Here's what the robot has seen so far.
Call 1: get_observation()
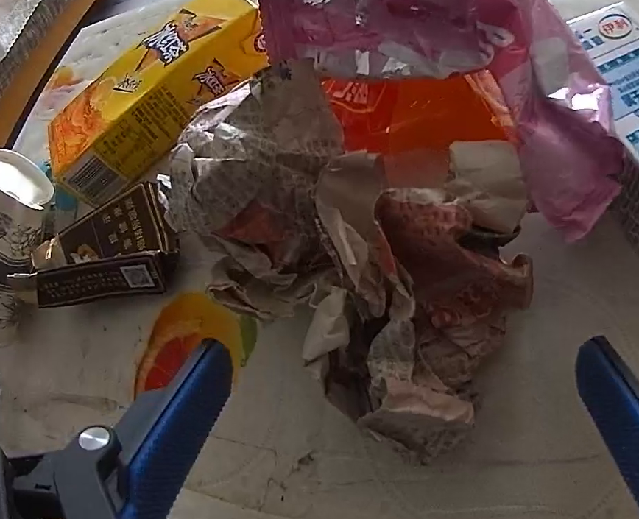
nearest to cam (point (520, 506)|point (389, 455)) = Point (520, 506)
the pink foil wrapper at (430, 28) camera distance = 11.9 cm
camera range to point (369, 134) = 15.4 cm
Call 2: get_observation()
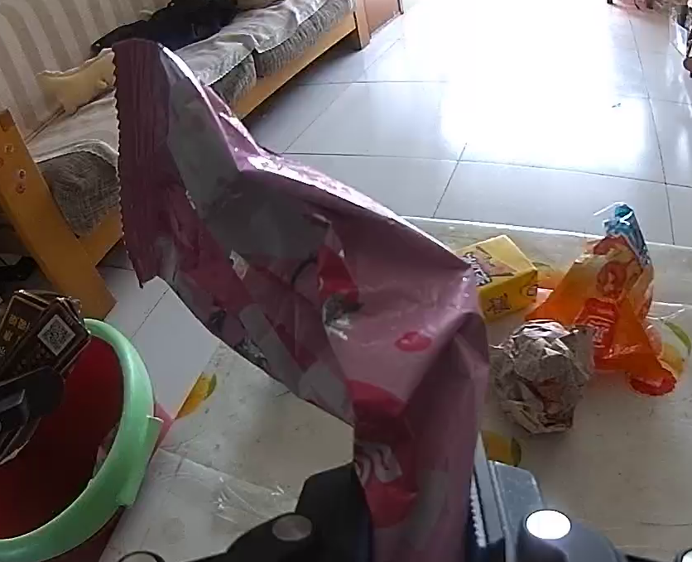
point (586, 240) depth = 43.5 cm
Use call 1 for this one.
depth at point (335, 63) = 13.9 cm
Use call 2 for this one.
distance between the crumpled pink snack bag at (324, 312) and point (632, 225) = 33.9 cm
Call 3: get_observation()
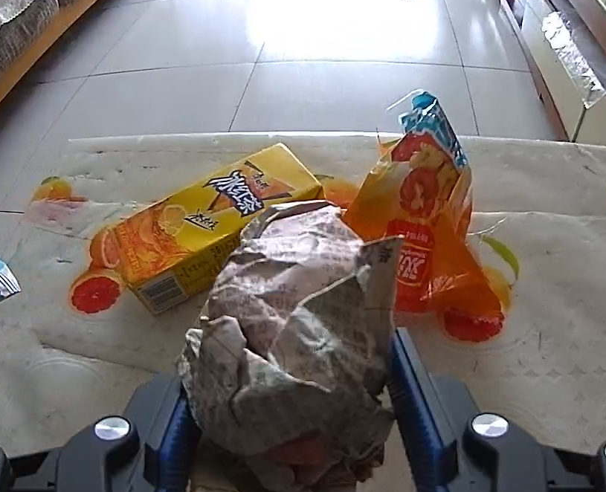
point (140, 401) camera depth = 8.8 cm
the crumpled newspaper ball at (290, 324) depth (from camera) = 8.8 cm
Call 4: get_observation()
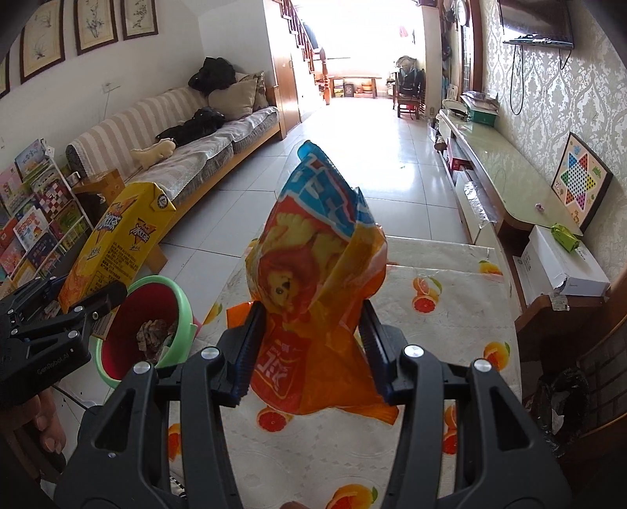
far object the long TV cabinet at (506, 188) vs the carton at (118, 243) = The long TV cabinet
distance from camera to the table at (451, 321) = 32.3 cm
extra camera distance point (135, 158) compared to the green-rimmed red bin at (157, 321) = 80.6 cm
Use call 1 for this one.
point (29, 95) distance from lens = 100.0 cm
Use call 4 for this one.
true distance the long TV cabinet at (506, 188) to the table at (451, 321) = 68.6 cm
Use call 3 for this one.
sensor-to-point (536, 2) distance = 91.7 cm
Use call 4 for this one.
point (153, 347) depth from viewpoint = 40.9 cm
